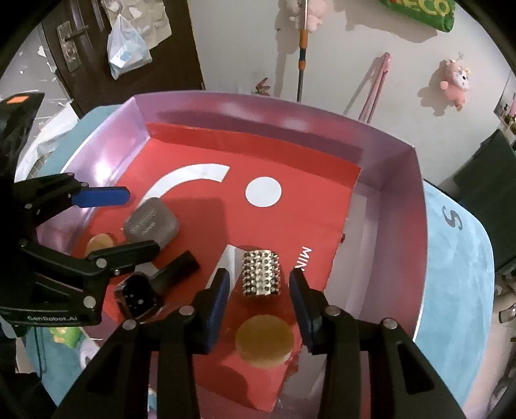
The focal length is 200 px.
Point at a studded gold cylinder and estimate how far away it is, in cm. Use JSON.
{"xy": [260, 269], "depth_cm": 12.4}
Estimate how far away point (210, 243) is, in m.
0.159
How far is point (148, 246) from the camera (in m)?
0.119
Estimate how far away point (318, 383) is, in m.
0.106
